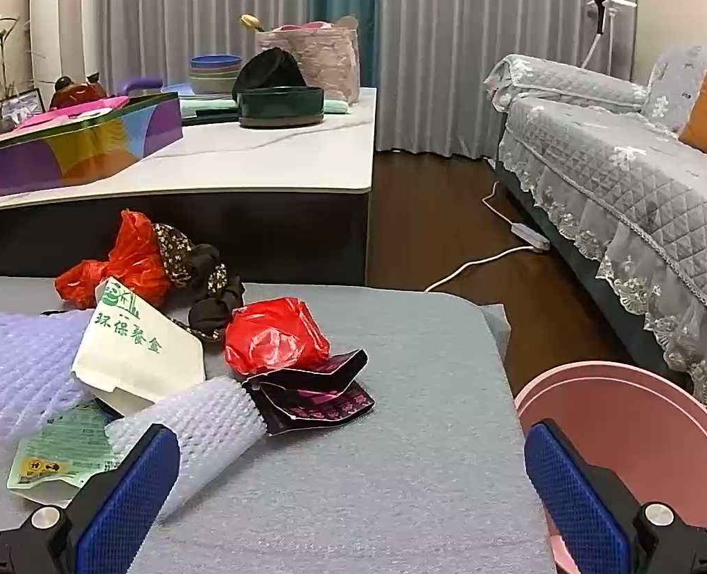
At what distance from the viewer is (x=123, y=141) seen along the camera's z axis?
441 millimetres

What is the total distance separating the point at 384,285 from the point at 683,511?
82.0 centimetres

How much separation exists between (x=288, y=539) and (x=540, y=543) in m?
0.140

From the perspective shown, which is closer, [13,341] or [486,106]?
[13,341]

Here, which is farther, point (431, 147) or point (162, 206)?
point (431, 147)

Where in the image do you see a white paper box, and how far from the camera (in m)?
(141, 351), 0.242 m

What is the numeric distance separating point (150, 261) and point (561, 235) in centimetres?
102.3

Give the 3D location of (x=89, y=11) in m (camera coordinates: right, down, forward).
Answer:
(-1.305, -1.403, 1.484)

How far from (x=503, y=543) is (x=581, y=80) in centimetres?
181.6

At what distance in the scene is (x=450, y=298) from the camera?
0.405 m

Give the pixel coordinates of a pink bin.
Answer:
[636,445]

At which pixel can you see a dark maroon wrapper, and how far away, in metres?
(313,396), 0.264 metres

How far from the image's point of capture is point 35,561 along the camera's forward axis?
0.147 ft

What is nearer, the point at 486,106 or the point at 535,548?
the point at 535,548

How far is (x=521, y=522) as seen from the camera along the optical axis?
0.662 ft

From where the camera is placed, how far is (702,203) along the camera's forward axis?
497 millimetres

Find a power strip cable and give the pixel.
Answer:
(491, 258)

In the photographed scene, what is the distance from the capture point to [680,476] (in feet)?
1.011

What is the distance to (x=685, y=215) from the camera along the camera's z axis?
53.8 cm

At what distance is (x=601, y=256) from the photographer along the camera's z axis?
83.9 cm

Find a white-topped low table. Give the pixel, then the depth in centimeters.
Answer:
(247, 160), 45.0 centimeters

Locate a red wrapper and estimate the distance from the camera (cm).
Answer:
[275, 338], 30.1 cm

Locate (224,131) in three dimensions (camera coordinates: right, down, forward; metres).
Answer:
(-0.204, -0.251, 0.627)
